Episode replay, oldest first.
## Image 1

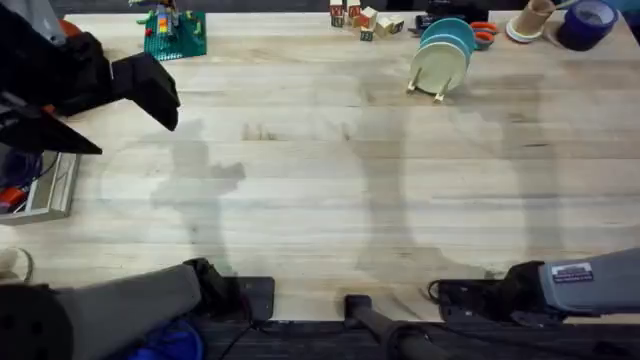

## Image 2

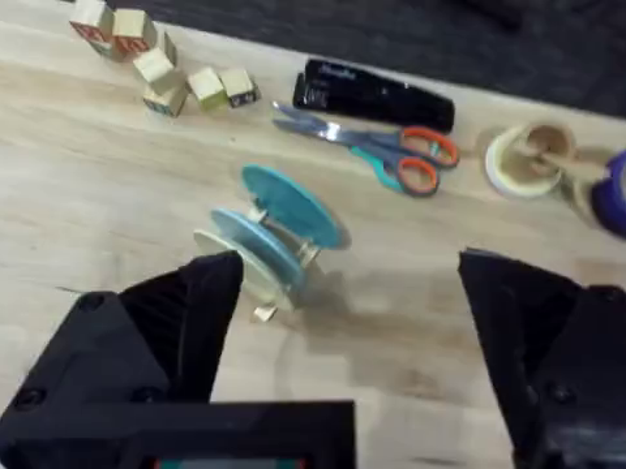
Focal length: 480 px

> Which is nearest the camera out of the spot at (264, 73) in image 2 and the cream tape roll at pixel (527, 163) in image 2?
The cream tape roll at pixel (527, 163) in image 2.
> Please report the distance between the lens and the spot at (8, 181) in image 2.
52.6 centimeters.
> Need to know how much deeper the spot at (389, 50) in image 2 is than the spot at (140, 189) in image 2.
99.4 centimeters.
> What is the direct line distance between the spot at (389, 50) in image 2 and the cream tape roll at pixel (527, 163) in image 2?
118.1 centimeters.
